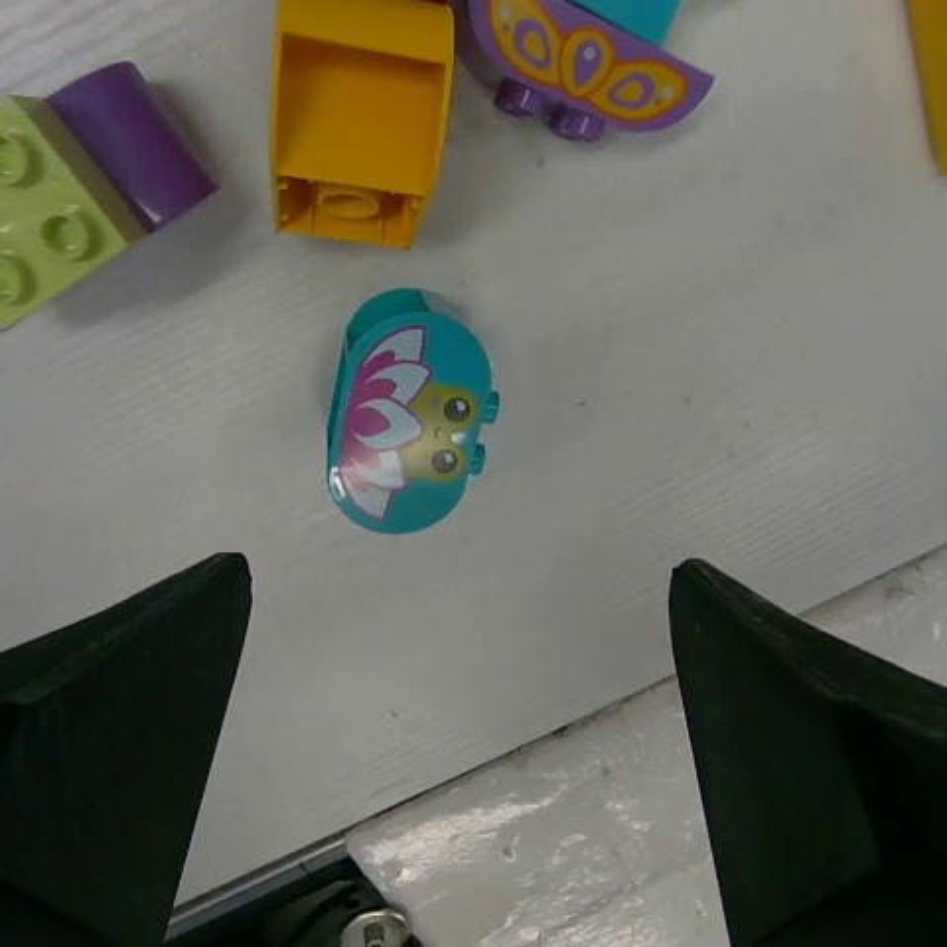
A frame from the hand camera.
> Is the claim 'the purple lego at pixel (109,109) is not on the left side of the photo' correct?
no
> Reading the camera's view from left to right, is the gripper reached after the lime green brick at pixel (4,202)?
yes
> If the robot's leftward approach in the camera view was meant to end in line with the lime green brick at pixel (4,202), which error did it make, stopped short or overshot?
stopped short
